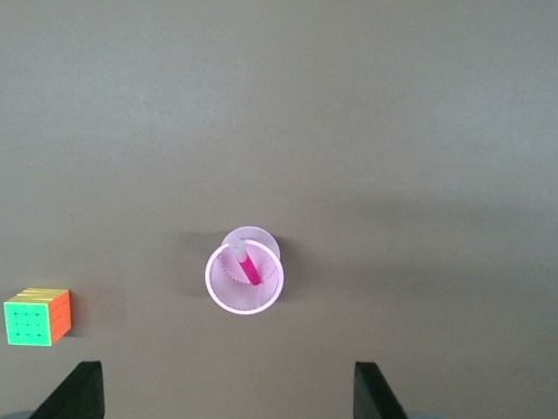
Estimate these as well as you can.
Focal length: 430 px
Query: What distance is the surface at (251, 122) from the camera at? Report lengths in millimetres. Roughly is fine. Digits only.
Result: 559
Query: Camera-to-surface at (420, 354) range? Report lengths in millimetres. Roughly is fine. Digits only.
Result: 603
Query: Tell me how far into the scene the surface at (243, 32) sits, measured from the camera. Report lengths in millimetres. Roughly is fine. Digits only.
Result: 544
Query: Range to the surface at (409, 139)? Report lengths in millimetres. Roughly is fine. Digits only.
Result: 563
